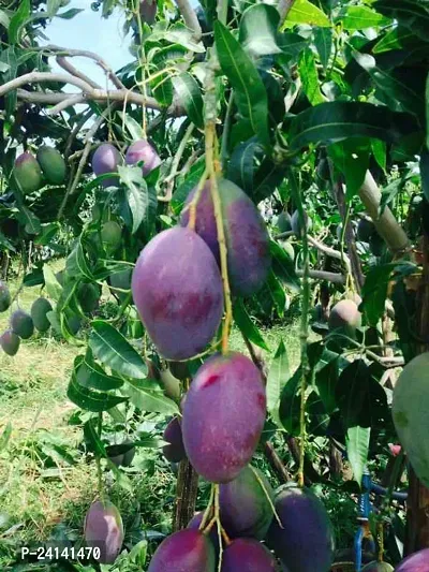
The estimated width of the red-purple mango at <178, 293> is 9 cm.
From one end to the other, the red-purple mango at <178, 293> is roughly 14 cm.
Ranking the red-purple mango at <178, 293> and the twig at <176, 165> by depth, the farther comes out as the twig.
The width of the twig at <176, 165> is 1 cm.
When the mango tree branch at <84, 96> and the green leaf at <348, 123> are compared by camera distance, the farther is the mango tree branch.
